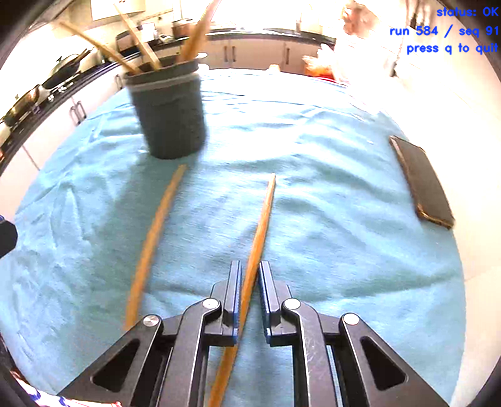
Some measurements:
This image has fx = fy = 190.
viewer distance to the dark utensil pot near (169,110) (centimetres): 14.2
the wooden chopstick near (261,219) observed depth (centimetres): 15.0
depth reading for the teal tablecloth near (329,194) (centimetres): 16.5
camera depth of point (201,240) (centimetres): 14.0
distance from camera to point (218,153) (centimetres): 19.5
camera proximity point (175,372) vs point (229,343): point (175,372)
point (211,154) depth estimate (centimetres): 19.4
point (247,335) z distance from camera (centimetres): 10.4
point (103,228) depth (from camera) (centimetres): 14.3
